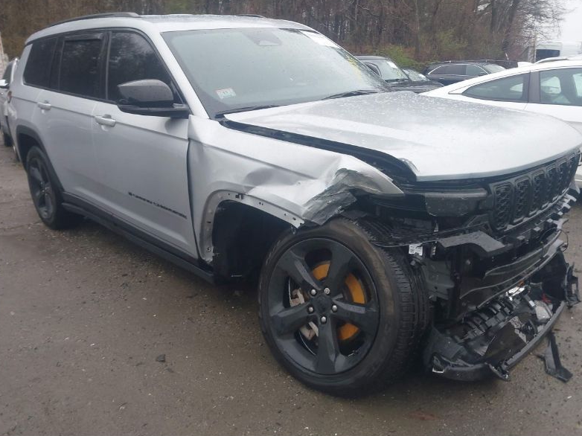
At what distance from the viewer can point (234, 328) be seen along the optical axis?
11.9 ft

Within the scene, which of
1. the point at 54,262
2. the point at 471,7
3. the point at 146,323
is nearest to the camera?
the point at 146,323

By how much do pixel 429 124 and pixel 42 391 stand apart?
8.30 ft

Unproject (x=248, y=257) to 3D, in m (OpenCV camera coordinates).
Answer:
(-0.27, 0.25, 3.44)

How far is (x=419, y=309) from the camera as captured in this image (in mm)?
2491

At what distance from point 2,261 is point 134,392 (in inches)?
104

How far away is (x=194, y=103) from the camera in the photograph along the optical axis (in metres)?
3.28

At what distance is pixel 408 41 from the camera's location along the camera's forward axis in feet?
93.9

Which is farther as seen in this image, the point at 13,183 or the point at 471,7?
the point at 471,7

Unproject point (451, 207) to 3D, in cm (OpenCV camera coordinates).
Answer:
(69, -4, 235)

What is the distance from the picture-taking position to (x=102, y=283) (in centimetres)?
438

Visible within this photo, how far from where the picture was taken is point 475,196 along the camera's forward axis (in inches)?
92.9

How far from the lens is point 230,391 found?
9.79 ft

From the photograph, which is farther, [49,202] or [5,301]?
[49,202]

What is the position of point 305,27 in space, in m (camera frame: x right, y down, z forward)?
(0.12, -1.58, 4.54)

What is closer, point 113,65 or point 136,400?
point 136,400

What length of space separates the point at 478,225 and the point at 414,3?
93.1ft

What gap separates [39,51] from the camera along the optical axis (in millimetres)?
5244

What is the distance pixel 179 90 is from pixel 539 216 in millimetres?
2164

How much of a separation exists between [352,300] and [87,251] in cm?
319

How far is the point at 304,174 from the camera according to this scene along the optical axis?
2643 millimetres

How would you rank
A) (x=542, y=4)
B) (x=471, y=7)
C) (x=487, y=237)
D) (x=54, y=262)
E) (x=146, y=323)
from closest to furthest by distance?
(x=487, y=237) < (x=146, y=323) < (x=54, y=262) < (x=471, y=7) < (x=542, y=4)

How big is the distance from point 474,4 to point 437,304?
31.6 meters
